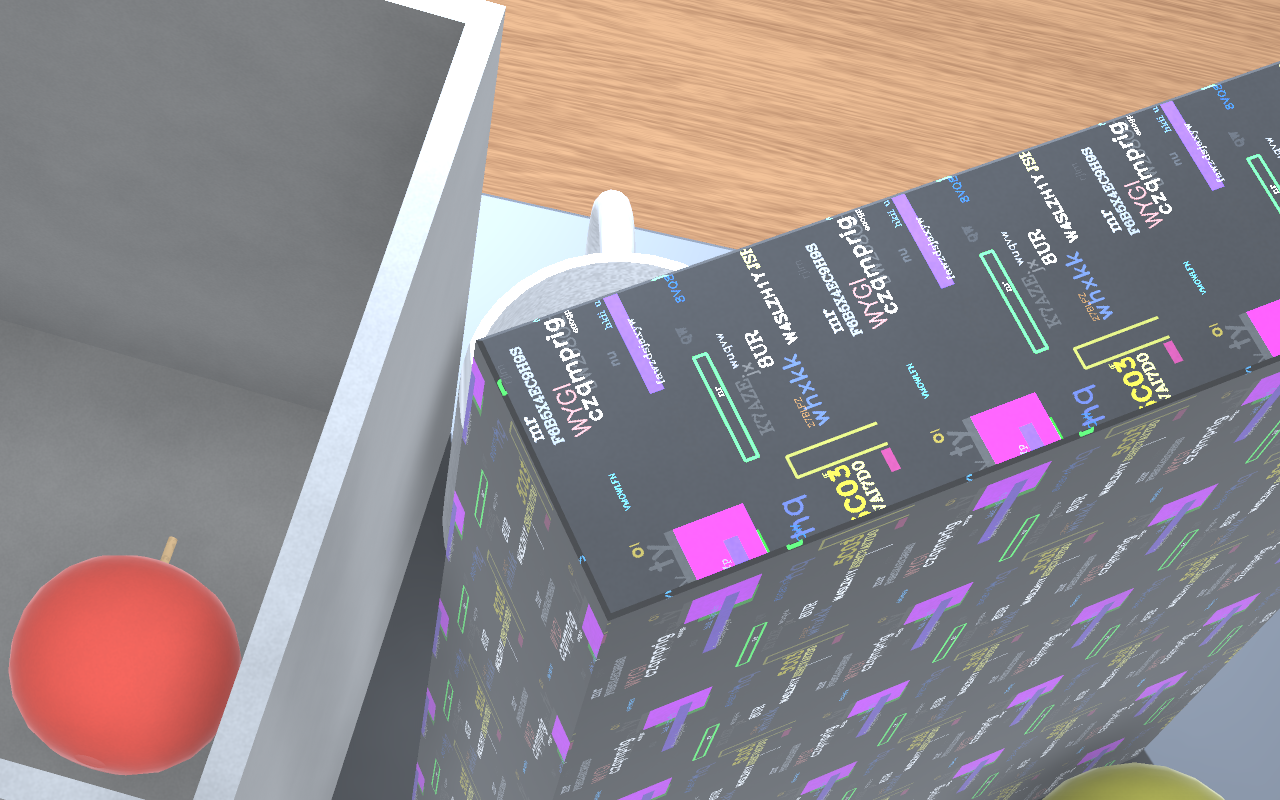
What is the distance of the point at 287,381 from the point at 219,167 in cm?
11.3

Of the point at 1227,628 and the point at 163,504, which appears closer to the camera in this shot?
the point at 1227,628

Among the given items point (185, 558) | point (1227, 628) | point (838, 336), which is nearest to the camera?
point (838, 336)

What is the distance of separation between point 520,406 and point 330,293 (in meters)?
0.28

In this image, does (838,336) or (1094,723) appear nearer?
(838,336)

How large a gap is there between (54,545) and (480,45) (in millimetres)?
244

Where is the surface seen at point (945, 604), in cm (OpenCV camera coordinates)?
(5.8, 3.9, 47.4)

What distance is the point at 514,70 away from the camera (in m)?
1.69

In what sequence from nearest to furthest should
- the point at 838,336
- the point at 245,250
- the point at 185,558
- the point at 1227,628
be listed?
the point at 838,336
the point at 1227,628
the point at 245,250
the point at 185,558

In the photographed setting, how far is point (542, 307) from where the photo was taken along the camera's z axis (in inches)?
27.48

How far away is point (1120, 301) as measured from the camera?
42.6 centimetres

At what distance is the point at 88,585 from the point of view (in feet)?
2.14

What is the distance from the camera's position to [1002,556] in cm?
46.1

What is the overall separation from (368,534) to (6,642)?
167 mm

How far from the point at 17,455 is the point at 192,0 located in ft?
0.67

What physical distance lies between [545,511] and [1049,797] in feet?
1.04

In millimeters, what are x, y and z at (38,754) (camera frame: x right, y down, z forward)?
(-165, 97, 689)

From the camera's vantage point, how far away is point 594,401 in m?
0.41

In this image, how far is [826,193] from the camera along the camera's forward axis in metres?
1.68

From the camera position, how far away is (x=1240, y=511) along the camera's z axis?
512mm

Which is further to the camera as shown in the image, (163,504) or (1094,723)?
(163,504)

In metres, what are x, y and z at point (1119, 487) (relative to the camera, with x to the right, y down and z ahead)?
(0.087, 0.016, 0.454)

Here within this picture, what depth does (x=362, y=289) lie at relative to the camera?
67.1cm
